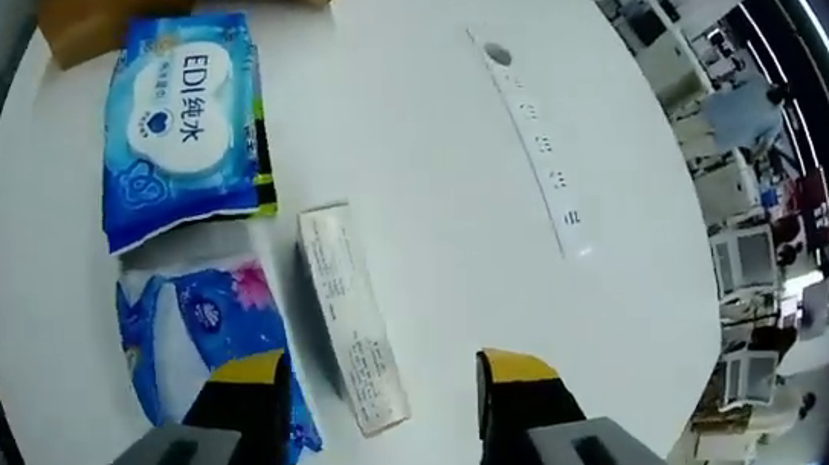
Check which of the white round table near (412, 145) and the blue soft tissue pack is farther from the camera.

The white round table

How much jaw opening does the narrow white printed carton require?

~27 millimeters

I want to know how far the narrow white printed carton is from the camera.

~144 millimeters

